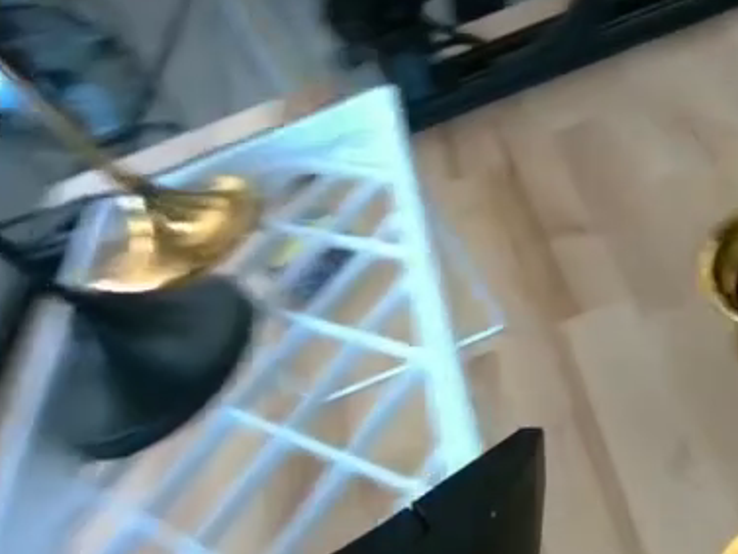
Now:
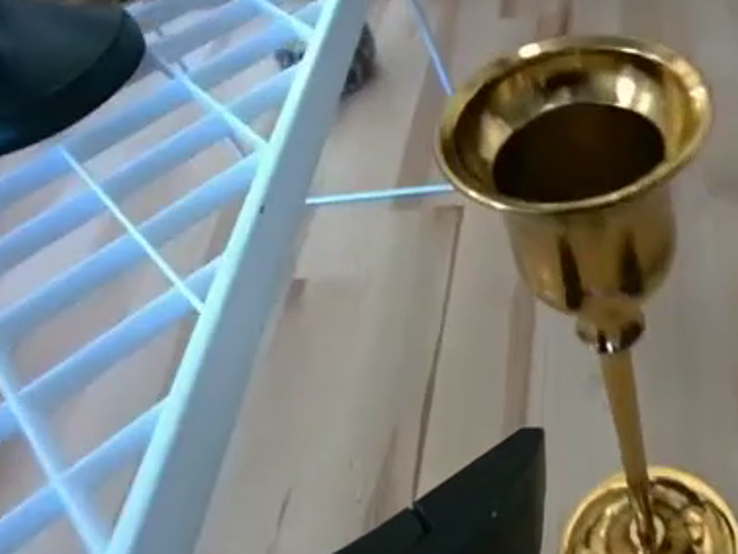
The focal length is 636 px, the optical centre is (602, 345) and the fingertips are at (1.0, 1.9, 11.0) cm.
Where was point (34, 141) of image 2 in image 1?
[192, 414]
